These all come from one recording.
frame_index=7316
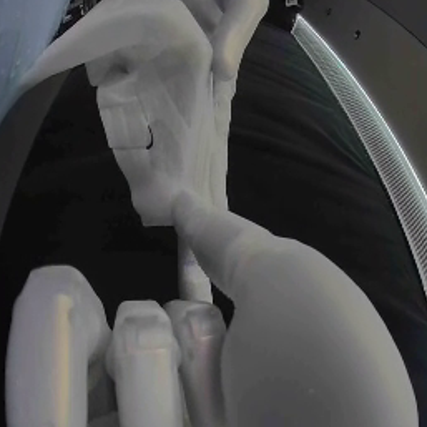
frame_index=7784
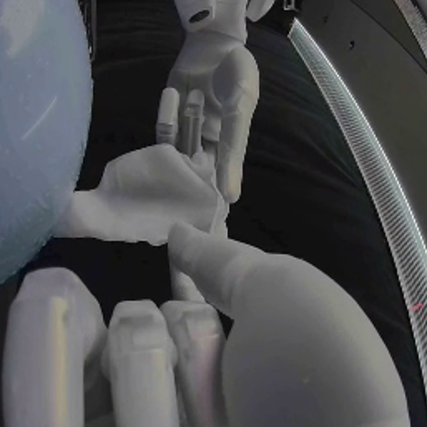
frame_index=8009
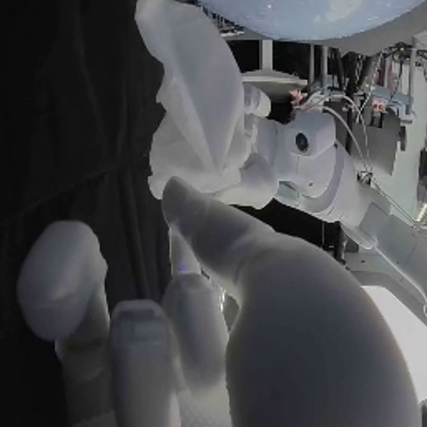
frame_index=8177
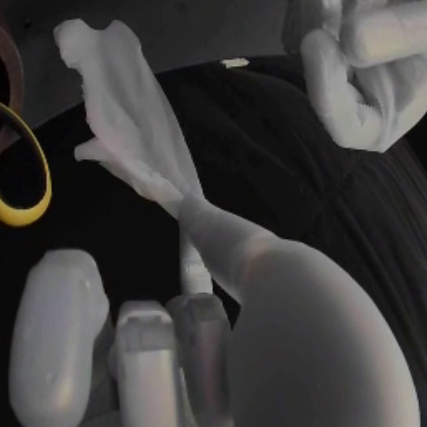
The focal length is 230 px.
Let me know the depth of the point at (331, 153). roughly 95.8 cm
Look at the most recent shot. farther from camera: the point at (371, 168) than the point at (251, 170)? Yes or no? yes
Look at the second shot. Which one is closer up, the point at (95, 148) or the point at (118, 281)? the point at (118, 281)
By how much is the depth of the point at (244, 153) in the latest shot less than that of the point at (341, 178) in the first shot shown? 28.6 cm
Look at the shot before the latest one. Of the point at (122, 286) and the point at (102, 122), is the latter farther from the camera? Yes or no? no
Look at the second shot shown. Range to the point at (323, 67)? roughly 180.0 cm
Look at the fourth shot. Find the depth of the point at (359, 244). roughly 75.4 cm
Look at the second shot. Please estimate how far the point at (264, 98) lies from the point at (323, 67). roughly 95.1 cm
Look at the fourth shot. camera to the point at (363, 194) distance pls roughly 91.4 cm
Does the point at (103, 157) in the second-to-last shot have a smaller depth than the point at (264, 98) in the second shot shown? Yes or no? yes
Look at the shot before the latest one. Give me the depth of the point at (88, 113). roughly 66.3 cm
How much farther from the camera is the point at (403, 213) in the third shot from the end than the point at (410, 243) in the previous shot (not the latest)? 63.6 cm
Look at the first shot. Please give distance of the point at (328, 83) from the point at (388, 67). roughly 56.7 cm
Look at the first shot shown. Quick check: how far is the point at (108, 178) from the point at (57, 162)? roughly 20.9 cm
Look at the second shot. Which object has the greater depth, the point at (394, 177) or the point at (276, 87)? the point at (276, 87)
